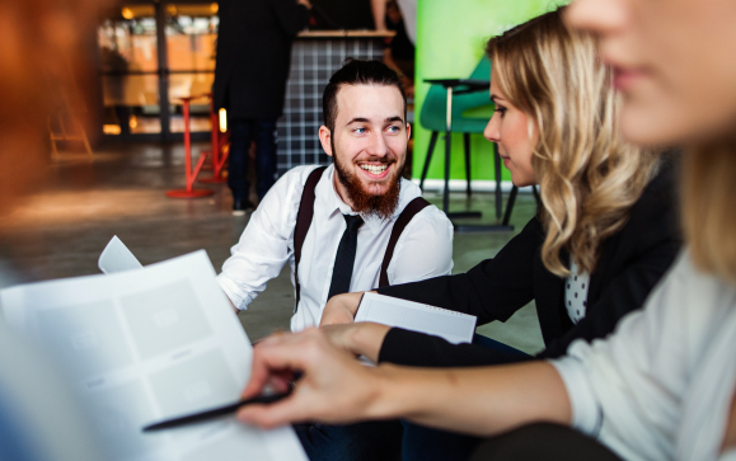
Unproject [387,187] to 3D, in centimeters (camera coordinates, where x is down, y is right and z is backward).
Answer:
(-10, 5, -140)

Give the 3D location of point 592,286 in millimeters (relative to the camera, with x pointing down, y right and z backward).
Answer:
(79, 319, -831)

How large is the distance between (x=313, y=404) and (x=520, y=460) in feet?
0.57

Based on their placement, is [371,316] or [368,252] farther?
[368,252]

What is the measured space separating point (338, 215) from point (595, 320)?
80 cm

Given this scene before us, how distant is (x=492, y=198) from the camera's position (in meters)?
4.54

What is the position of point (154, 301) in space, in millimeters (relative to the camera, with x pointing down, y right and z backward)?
(71, -215, -586)

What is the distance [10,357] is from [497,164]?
3.43m

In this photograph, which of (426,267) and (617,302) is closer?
(617,302)

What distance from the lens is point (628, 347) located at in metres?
0.55

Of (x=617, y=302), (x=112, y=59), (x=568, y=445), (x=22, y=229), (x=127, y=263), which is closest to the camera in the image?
(x=568, y=445)

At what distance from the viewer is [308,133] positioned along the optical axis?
4892 millimetres

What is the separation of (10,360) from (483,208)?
12.7 ft

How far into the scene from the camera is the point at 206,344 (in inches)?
22.6

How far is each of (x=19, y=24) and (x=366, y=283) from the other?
40.5 inches

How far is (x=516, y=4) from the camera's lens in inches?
176

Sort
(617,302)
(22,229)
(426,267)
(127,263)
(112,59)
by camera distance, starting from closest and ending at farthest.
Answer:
(617,302), (127,263), (426,267), (22,229), (112,59)

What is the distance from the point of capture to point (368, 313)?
0.96m

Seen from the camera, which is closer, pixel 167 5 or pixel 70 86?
pixel 70 86

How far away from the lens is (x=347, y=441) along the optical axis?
1.14 meters

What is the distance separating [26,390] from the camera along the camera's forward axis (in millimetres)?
419

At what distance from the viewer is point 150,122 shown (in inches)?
373

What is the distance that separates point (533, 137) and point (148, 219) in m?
3.22
